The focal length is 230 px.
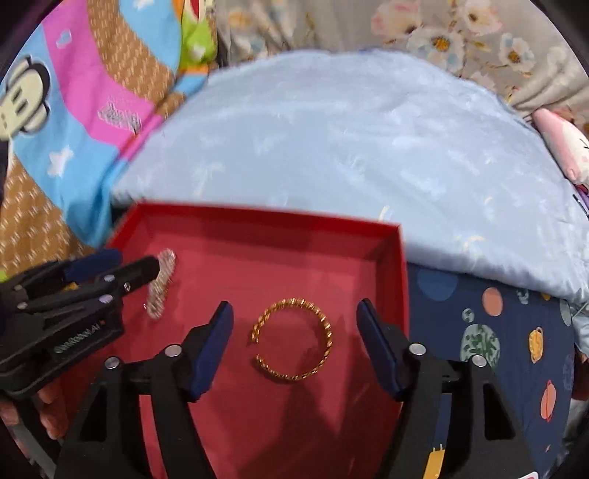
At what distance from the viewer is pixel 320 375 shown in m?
0.139

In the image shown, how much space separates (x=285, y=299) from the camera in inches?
6.76

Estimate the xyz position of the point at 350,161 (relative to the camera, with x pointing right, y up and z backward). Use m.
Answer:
(0.057, 0.090, -0.221)

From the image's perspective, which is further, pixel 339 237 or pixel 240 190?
pixel 240 190

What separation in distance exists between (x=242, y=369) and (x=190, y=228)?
0.132m

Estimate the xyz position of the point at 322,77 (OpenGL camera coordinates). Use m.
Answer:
(0.064, 0.416, -0.442)

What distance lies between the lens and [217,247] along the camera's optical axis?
0.662ft

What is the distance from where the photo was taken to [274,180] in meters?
0.209

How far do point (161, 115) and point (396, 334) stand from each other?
0.470m

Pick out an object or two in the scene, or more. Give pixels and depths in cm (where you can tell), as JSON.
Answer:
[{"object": "looped pearl bracelet", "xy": [161, 283]}, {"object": "shallow red box", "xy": [265, 217], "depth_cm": 17.1}, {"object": "gold open bangle", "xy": [294, 338]}]

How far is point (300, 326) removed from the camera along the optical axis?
0.523ft

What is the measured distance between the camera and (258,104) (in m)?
0.320

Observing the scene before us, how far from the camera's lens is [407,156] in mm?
226

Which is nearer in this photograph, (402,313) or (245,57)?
(402,313)

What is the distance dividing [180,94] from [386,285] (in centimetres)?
52.9

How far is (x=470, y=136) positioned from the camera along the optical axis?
0.284 m

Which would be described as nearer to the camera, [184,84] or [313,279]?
[313,279]

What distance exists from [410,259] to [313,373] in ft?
0.398
